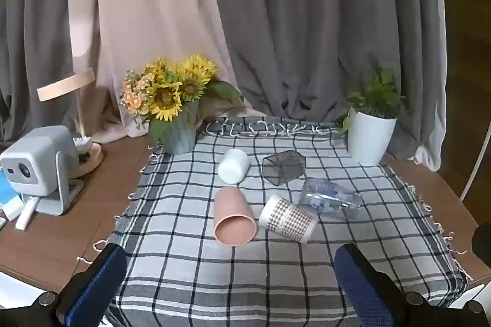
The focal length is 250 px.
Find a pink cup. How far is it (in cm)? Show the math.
Position in the image: (234, 221)
Edge pixels: (233, 187), (236, 246)
Apparent size = √((236 - 233)² + (246 - 187)²) = 59 px
Real size ≈ 11.5 cm
Depth = focal length × real size / apparent size = 250 × 11.5 / 59 = 48.7 cm
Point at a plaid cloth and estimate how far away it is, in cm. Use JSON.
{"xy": [273, 288], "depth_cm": 37.0}
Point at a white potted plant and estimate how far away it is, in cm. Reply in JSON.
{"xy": [369, 123], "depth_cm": 58.4}
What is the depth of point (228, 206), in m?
0.45
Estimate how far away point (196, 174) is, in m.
0.64
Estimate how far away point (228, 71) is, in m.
0.76
